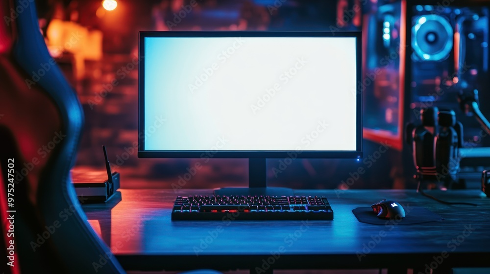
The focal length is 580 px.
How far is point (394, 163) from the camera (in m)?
1.968
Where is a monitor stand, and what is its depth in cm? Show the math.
Position in the image: (255, 182)
Edge pixels: (214, 190), (290, 188)
Size in the image = sqrt((290 - 214)^2 + (190 - 188)^2) = 76 px
Actual size ≈ 19.7 cm
Depth = focal length * actual size / size in the image = 580 * 19.7 / 76 = 150.3 cm
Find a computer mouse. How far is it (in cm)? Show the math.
Position in the image: (388, 209)
Edge pixels: (371, 206), (404, 211)
Size in the image = sqrt((404 - 371)^2 + (211 - 206)^2) = 33 px
Actual size ≈ 7.3 cm
Depth = focal length * actual size / size in the image = 580 * 7.3 / 33 = 128.3 cm
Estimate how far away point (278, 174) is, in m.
1.997
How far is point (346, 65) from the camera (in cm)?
144.2
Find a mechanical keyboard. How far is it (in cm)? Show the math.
Position in the image: (251, 207)
Edge pixels: (173, 209), (333, 212)
Size in the image = sqrt((333 - 173)^2 + (212 - 209)^2) = 160 px
Actual size ≈ 34.6 cm
Depth = focal length * actual size / size in the image = 580 * 34.6 / 160 = 125.4 cm
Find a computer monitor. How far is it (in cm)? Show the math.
Position in the image: (251, 98)
Edge pixels: (139, 96), (361, 98)
Size in the image = sqrt((361 - 139)^2 + (98 - 96)^2) = 222 px
Actual size ≈ 55.0 cm
Depth = focal length * actual size / size in the image = 580 * 55.0 / 222 = 143.7 cm
